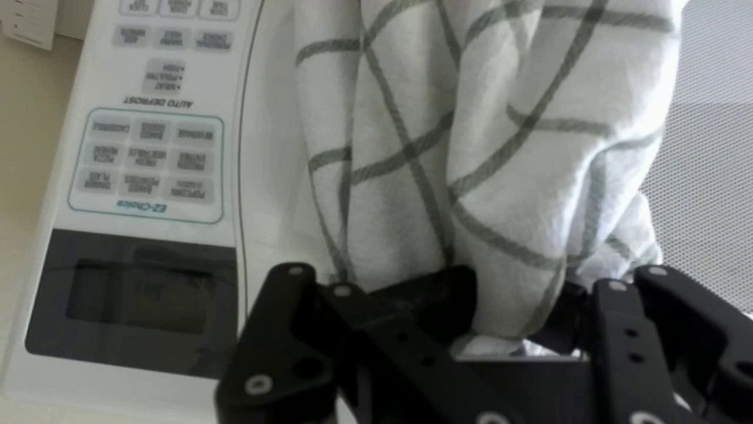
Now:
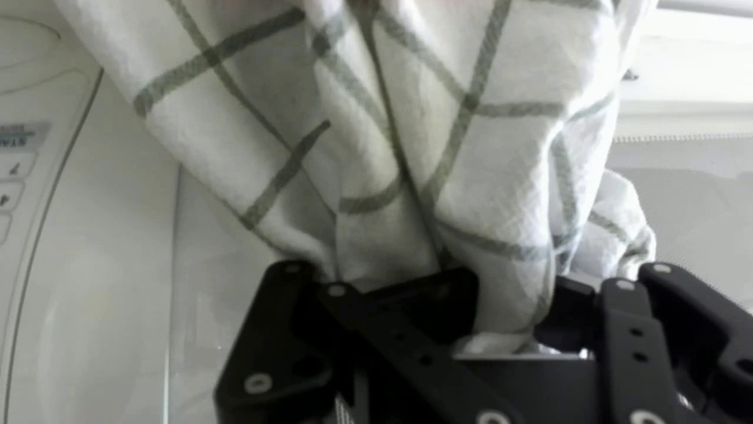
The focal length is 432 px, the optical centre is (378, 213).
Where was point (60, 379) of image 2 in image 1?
[277, 87]
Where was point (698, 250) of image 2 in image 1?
out of view
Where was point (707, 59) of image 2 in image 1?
out of view
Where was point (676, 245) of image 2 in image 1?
out of view
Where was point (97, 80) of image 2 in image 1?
out of view
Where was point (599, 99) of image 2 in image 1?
moved
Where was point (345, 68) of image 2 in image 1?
out of view
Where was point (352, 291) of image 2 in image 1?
on the gripper
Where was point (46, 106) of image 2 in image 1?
out of view
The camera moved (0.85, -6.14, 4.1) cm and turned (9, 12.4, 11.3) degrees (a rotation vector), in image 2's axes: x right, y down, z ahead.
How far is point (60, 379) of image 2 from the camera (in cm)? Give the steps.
Same point in image 1: (277, 87)
Lens distortion: small
With the camera's turn undone = (277, 87) rotated by (-9, -12.4, -11.3) degrees = (159, 183)
Shift in y = 183 - 379 = -196 px
Pixels from centre = 183 - 213 = -30 px
Depth = (focal length · move down - pixels from centre · move ahead) / shift = (432 · (-6.14) - (-30) · 4.1) / (-196) = (-2652.48 - (-123)) / (-196) = -2529.48 / (-196) = 12.9 cm
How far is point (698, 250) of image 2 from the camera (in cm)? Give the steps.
Same point in image 1: out of view, so can't triangulate
Depth by eye ≈ 22.0 cm
